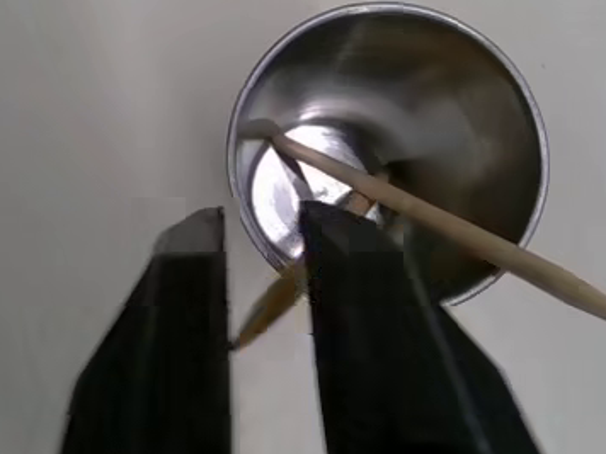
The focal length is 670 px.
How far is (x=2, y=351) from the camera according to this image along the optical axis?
0.212 m

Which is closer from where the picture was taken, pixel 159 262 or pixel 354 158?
pixel 159 262

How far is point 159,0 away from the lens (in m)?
0.223

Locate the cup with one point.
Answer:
(511, 104)

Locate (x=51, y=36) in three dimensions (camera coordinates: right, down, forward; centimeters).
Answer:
(-8.5, -6.5, 21.7)

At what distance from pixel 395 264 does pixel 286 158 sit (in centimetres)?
14.7

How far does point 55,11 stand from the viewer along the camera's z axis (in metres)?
0.217

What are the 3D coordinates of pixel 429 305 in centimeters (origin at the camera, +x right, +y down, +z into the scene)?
(1.3, 0.8, 7.3)

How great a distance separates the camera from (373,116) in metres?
0.211

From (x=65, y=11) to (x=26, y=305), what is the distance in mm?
100

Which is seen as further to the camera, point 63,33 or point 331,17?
point 63,33

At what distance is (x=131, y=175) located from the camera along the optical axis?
0.220 m

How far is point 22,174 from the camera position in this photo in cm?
21.5

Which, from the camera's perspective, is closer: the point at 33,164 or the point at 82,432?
the point at 82,432

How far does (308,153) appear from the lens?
20.6cm

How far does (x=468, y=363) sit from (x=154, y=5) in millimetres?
190

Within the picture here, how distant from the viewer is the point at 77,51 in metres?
0.218
